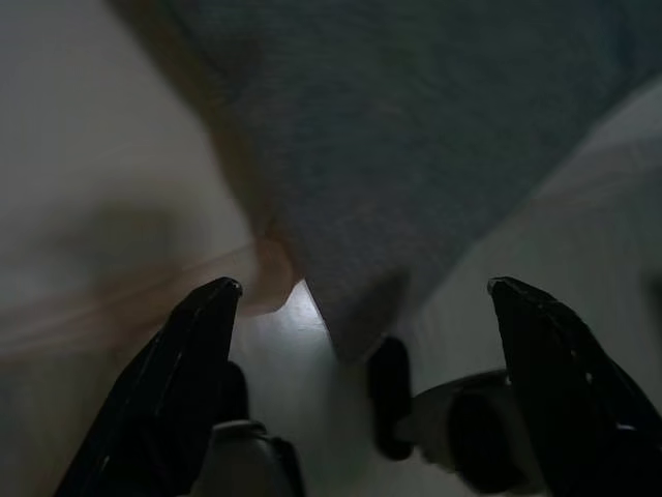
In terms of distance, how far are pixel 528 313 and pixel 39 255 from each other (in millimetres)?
209

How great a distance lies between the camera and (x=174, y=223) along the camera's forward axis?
0.206 meters

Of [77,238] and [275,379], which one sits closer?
[77,238]

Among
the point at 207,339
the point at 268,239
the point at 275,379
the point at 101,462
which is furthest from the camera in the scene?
the point at 275,379

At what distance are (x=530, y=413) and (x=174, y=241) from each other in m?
0.174

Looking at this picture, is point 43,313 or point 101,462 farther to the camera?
point 43,313

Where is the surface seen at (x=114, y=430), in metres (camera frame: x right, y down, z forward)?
(-0.033, 0.028, 0.064)

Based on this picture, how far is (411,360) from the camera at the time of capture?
2.062ft

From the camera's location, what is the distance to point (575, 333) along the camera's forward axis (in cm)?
8.0

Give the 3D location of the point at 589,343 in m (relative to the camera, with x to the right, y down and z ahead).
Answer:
(0.048, 0.018, 0.078)

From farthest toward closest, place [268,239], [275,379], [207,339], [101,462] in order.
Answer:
[275,379]
[268,239]
[207,339]
[101,462]

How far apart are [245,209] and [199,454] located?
5.17 inches

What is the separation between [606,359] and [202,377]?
2.98 inches

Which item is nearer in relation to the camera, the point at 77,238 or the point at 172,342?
the point at 172,342

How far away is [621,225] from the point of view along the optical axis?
34.58 inches

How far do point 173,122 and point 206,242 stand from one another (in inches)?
2.38

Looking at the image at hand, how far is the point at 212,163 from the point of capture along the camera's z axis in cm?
20.1

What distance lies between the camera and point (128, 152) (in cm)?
20.5

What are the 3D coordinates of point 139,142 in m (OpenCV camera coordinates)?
(-0.094, -0.051, 0.205)

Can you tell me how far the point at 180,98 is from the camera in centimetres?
20.4

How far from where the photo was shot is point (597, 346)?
3.03 inches

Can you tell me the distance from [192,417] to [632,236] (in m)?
1.060

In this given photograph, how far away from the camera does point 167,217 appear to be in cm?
20.6
